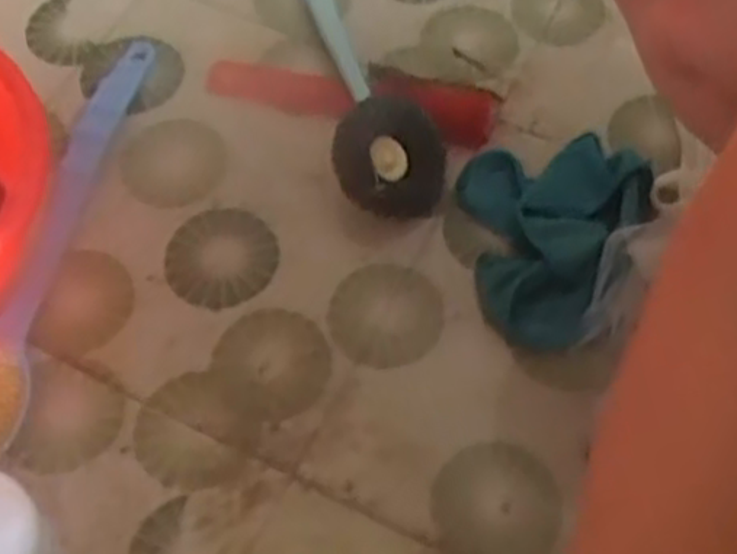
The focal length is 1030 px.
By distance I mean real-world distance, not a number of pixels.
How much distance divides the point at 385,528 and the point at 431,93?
0.306 m

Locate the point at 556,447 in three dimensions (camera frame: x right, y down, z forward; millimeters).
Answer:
(112, 102, 618)

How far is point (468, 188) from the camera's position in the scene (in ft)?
2.327

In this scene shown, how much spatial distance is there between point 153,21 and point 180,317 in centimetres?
25.2

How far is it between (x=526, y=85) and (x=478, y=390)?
9.73 inches

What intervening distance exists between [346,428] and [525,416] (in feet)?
0.359

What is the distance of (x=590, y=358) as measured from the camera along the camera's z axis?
63.0cm

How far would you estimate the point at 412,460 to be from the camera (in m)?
0.621

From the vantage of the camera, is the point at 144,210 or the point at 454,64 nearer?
the point at 144,210

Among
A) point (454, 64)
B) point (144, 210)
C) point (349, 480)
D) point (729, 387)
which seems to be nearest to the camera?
point (729, 387)

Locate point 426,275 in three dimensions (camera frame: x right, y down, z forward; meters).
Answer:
(0.039, -0.001, 0.686)

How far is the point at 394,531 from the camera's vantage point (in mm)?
602

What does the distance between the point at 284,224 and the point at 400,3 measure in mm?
212

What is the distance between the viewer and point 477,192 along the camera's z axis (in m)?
0.706

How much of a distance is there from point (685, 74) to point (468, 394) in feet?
0.848

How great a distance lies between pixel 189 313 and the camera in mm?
680

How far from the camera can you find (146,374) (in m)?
0.665

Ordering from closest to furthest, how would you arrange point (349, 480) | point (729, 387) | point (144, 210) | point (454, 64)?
point (729, 387)
point (349, 480)
point (144, 210)
point (454, 64)

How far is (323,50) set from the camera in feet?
2.502

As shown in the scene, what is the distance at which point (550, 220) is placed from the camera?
0.685 m

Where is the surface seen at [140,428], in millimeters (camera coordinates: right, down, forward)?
(-138, 91, 635)

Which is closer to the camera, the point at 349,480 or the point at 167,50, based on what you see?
the point at 349,480

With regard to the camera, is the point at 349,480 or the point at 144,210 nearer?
the point at 349,480
